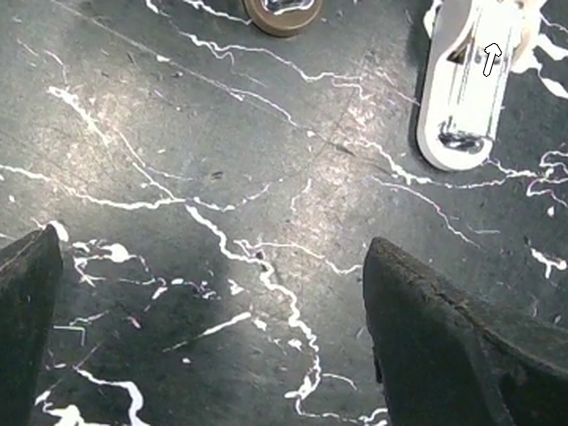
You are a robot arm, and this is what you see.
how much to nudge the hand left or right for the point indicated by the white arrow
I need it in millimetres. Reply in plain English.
Looks like 100 millimeters to the right.

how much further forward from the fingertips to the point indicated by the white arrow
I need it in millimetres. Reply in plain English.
The point indicated by the white arrow: 95 millimeters.

